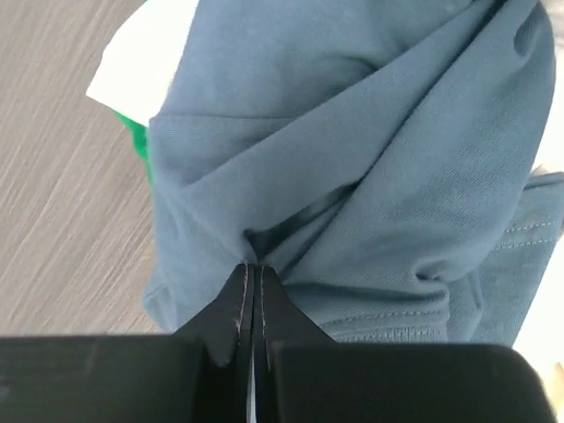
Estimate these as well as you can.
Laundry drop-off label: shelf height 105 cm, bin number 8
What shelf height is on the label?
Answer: 105 cm
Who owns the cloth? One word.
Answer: Unknown
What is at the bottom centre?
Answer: A black gripper
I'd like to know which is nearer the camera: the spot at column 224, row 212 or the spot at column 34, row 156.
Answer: Closer: the spot at column 224, row 212
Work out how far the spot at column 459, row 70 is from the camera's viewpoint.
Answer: The camera is 162 millimetres from the spot at column 459, row 70.
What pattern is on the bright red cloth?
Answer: The cloth is plain blue-grey, not red.
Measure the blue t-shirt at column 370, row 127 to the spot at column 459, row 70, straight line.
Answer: 40 millimetres
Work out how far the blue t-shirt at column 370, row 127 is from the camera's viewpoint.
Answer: 160 millimetres from the camera.
